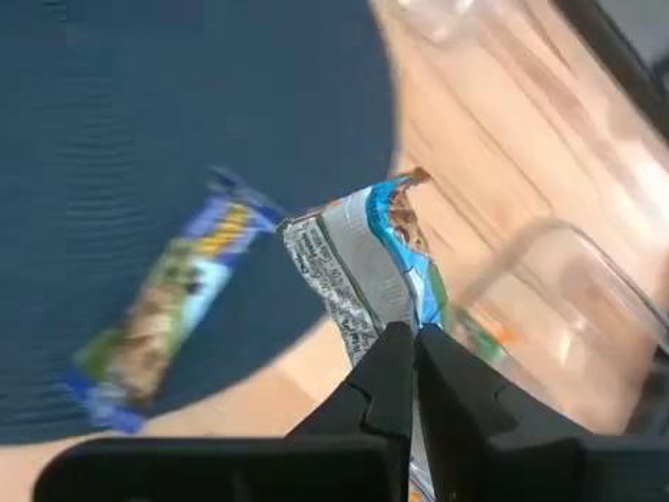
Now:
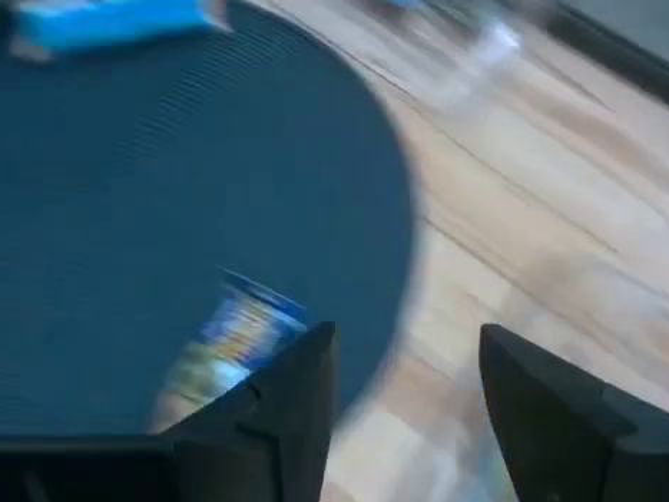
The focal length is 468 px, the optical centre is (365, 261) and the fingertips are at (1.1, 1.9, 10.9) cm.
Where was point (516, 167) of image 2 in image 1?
[487, 112]
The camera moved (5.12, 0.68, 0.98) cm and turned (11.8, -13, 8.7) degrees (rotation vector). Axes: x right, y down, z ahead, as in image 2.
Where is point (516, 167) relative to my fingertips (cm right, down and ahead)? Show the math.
In image 1: (487, 112)
Lens distortion: small
With the camera's turn undone = (487, 112) rotated by (-11.8, 13, -8.7) degrees = (582, 180)
Parallax in x = 582 - 516 = 66 px
Pixels from centre = 582 - 365 = 217 px
Depth = (focal length * move right - pixels from centre * move ahead) / parallax = (468 * 5.12 - 217 * 0.98) / 66 = (2396.16 - 212.66) / 66 = 2183.5 / 66 = 33.1 cm
Right of the camera = (x - centre x) * depth / focal length = (516 - 365) * 33.1 / 468 = 10.7 cm
Down from the camera = (y - centre y) * depth / focal length = (167 - 261) * 33.1 / 468 = -6.6 cm
Offset = (right, down, depth) - fingertips = (10.7, -6.6, 33.1) - (1.1, 1.9, 10.9) = (9.6, -8.5, 22.2) cm
If I closed now, would that point be between the fingertips? no
